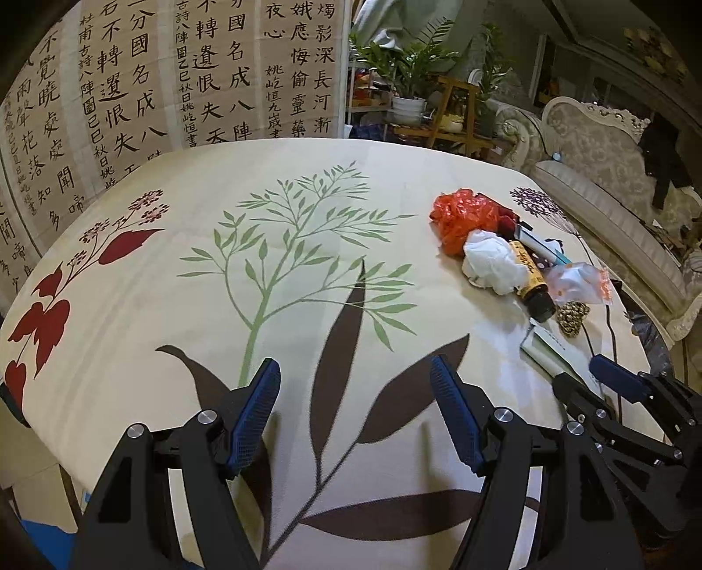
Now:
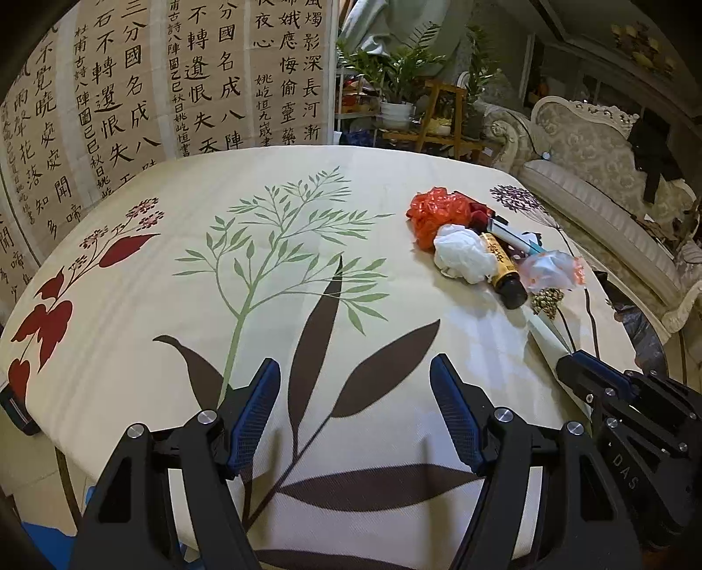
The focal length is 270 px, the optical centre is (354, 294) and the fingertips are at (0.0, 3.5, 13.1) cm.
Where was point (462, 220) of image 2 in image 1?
[492, 226]
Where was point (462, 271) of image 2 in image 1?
[492, 281]
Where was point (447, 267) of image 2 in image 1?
[477, 276]
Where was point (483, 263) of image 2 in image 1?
[515, 274]
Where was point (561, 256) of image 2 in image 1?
[588, 268]
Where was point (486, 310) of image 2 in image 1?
[514, 323]
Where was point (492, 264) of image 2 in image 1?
[523, 275]
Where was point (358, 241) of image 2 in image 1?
[381, 244]
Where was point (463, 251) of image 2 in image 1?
[496, 260]
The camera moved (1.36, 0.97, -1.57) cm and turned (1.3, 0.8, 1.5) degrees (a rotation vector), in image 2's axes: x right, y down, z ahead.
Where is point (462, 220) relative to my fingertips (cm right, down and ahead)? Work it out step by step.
Match in image 1: (492, 226)
Lens distortion: too large to triangulate
Estimated depth ≈ 20.5 cm
Right of the camera ≈ 8.9 cm
Down from the camera ≈ -6.2 cm
From the fingertips = (right, down, depth) - fingertips = (8.9, -6.2, 20.5) - (0.0, 3.5, 13.1) = (8.9, -9.7, 7.4) cm
Would the fingertips close on that exact spot? no
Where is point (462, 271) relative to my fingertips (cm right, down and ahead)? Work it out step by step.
Match in image 1: (492, 281)
Lens distortion: too large to triangulate
Estimated depth ≈ 18.9 cm
Right of the camera ≈ 8.0 cm
Down from the camera ≈ -1.7 cm
From the fingertips = (right, down, depth) - fingertips = (8.0, -1.7, 18.9) - (0.0, 3.5, 13.1) = (8.0, -5.2, 5.8) cm
Would the fingertips close on that exact spot? no
